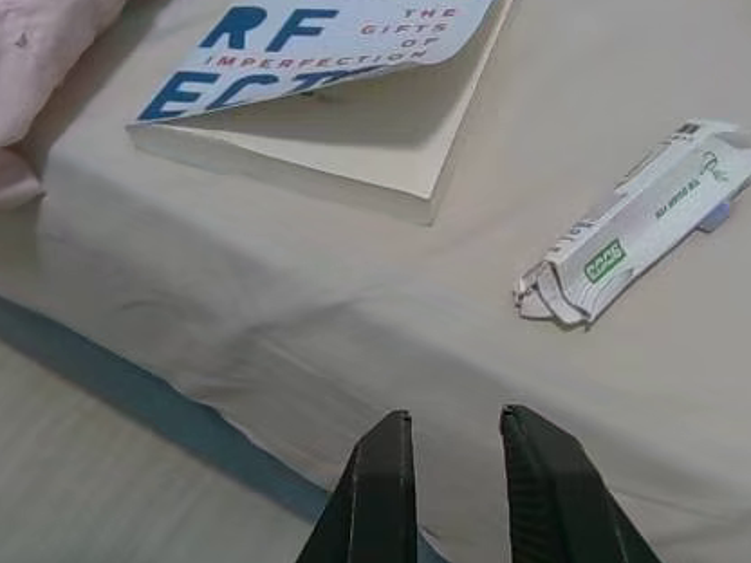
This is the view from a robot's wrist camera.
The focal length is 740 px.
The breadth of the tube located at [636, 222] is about 3 cm.
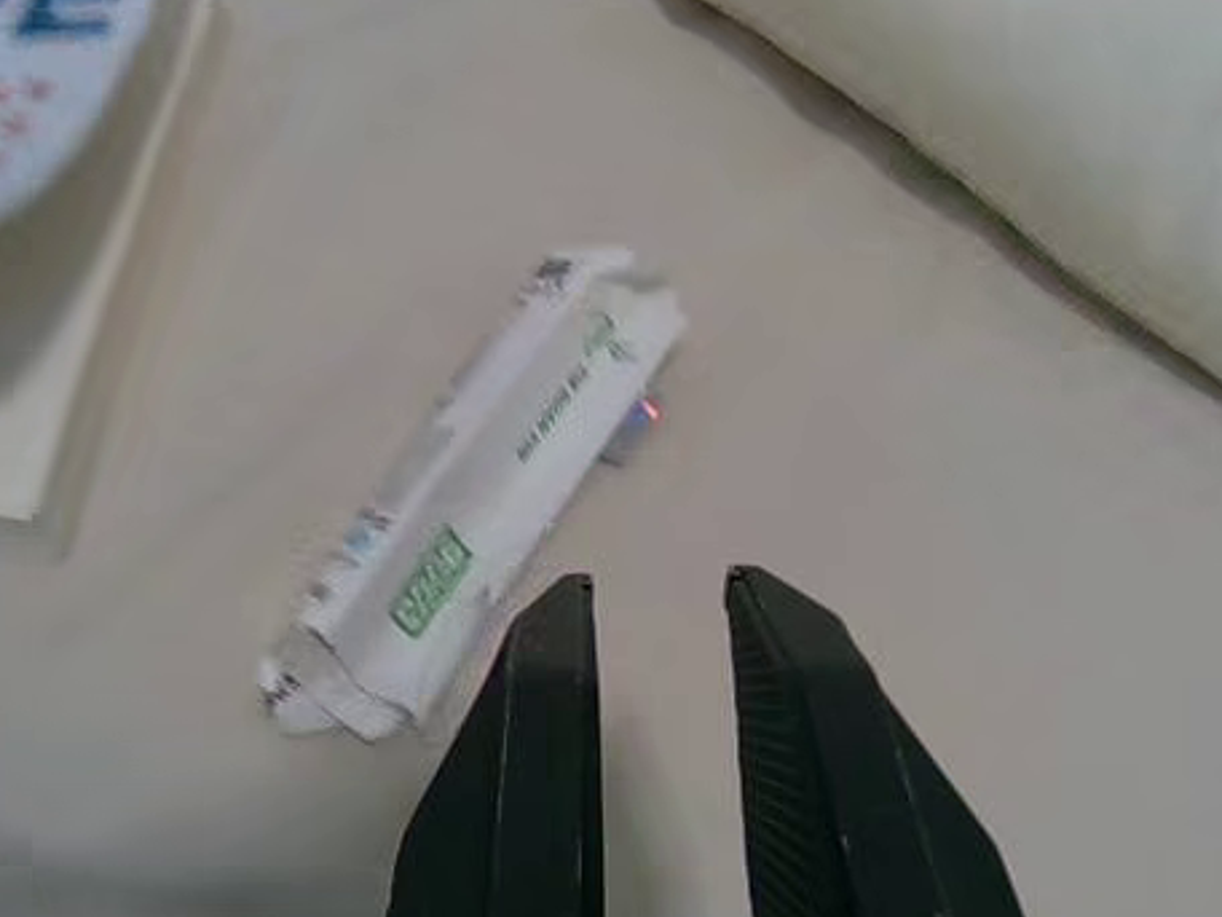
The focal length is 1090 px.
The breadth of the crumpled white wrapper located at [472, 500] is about 3 cm.
